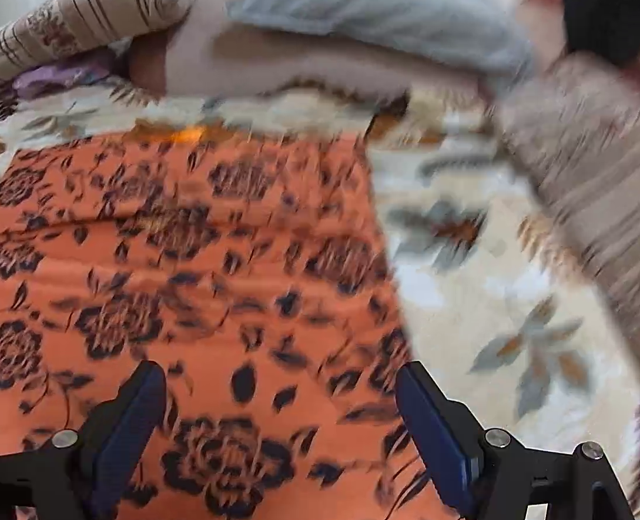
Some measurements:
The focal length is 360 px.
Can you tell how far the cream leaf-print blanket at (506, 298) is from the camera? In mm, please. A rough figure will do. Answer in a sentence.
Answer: I'd say 346 mm.
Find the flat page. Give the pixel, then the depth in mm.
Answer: This photo doesn't show any flat page.
